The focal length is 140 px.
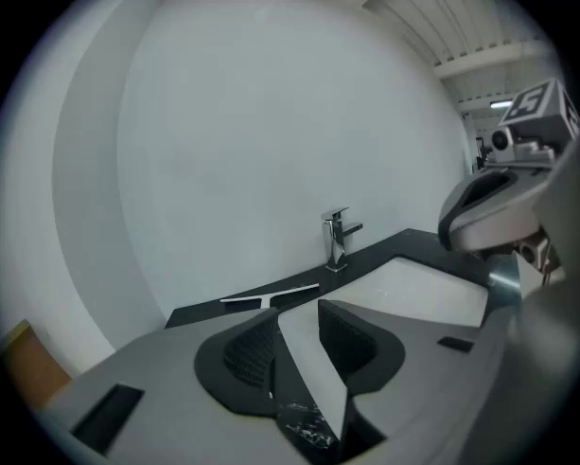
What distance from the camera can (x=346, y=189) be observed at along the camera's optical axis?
17.26 inches

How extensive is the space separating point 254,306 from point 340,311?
0.950ft

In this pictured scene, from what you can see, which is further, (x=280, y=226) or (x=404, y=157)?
(x=404, y=157)

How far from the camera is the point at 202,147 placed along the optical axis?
0.935ft

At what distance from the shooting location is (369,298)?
29.6cm

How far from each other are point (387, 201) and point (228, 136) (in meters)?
0.596

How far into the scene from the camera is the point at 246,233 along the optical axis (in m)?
0.360

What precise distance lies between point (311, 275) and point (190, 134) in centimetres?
49.2

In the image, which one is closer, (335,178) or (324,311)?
(324,311)

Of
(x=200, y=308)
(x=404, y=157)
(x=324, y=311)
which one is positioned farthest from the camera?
(x=404, y=157)

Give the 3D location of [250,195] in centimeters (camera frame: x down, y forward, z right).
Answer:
(-9.4, 35.0, -10.1)

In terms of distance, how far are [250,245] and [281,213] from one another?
121mm

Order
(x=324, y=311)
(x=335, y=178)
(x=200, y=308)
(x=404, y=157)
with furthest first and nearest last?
(x=404, y=157), (x=335, y=178), (x=200, y=308), (x=324, y=311)

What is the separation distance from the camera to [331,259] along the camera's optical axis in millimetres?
393

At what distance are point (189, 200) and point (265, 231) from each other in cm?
20.3

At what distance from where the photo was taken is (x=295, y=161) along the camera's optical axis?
37.5 cm

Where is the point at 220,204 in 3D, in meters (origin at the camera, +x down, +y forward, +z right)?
(-0.069, 0.326, -0.168)

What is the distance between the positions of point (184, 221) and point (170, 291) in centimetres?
18.5

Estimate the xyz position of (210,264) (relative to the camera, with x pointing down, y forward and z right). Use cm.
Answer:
(8.1, 33.2, -20.2)

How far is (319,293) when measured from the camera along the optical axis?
327 millimetres

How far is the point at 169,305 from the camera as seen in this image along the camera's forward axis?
291 mm

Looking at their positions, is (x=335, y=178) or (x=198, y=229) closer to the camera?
(x=198, y=229)

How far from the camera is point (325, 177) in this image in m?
0.409
